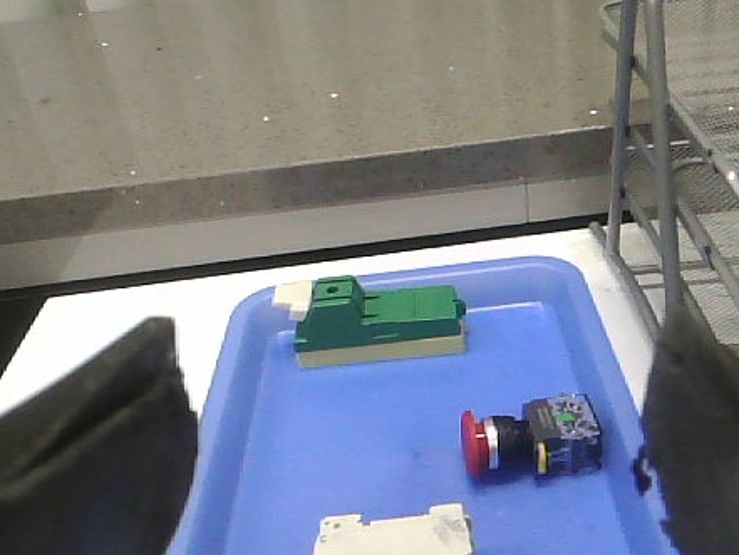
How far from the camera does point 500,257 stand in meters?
0.684

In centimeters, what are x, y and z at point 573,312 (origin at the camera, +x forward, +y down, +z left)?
(56.8, 2.5, -14.2)

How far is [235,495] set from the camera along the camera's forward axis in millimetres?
506

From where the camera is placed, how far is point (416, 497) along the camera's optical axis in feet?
1.591

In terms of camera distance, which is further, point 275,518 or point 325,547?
point 275,518

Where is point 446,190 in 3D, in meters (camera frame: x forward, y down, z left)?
(0.690, -0.074, -0.065)

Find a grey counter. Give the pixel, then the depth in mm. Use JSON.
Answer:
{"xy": [227, 96], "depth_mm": 838}

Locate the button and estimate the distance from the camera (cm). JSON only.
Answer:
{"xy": [530, 441], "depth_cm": 47.4}

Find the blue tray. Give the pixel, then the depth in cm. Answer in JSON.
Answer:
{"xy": [260, 381], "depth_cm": 59.1}

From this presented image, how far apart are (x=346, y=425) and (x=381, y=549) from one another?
5.33 inches

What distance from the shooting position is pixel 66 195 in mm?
689

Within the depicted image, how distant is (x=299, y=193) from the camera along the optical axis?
0.691 meters

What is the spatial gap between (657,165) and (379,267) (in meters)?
0.291

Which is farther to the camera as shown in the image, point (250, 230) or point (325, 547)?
point (250, 230)

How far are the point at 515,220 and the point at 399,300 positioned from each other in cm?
17.0

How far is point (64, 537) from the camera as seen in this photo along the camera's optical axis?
8.3cm

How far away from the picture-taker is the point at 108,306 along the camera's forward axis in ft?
2.324

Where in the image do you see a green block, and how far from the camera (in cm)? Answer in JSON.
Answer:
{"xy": [379, 319], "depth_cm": 57.8}

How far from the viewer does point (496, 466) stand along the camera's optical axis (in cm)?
47.5

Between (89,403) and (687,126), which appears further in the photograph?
(687,126)

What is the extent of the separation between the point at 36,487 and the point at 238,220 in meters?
0.637
